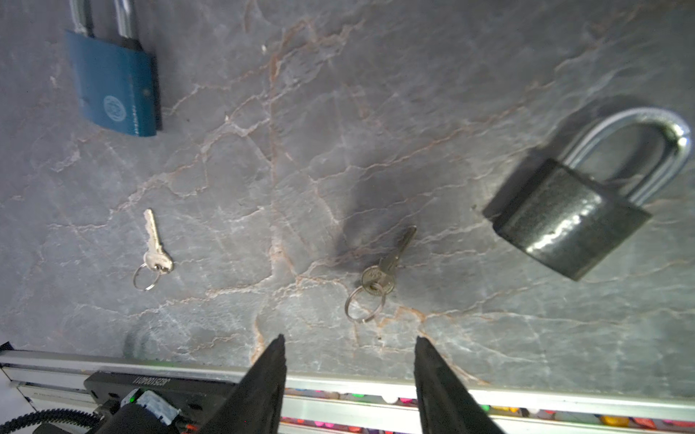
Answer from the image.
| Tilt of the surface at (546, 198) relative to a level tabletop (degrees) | 13 |
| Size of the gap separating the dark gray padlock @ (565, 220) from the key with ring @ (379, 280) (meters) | 0.029 |
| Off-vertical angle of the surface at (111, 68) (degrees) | 84 |
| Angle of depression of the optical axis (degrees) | 62 |
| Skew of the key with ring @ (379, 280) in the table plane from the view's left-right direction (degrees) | 69 |
